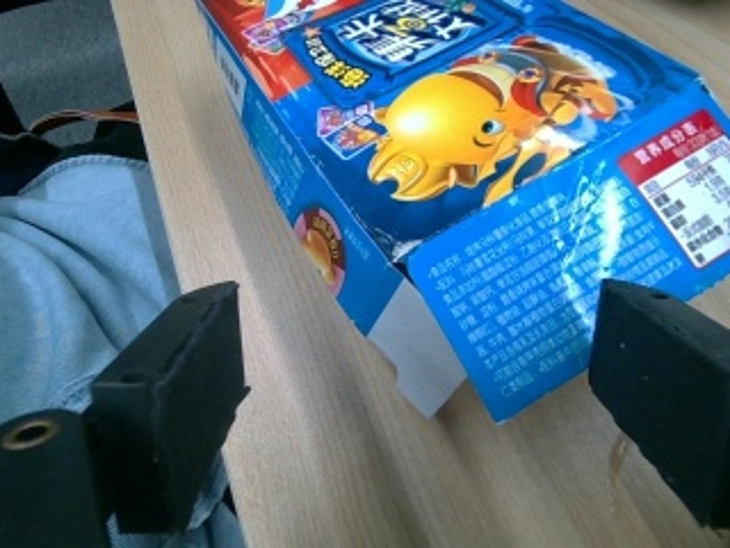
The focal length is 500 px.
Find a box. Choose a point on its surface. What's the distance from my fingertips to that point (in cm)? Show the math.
Where the fingertips would meet: at (412, 302), depth ≈ 11.2 cm
Box: at (507, 160), depth ≈ 12.0 cm
Ahead = object depth − fingertip depth = 12.0 − 11.2 = 0.8 cm
Right of the fingertips ≈ 2.4 cm
Down from the fingertips ≈ -3.4 cm
Straight-line distance = √(ahead² + right² + down²) = √(0.8² + 2.4² + (-3.4)²) = 4.2 cm
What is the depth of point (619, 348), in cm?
8.5
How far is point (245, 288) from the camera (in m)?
0.171
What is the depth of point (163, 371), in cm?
6.7
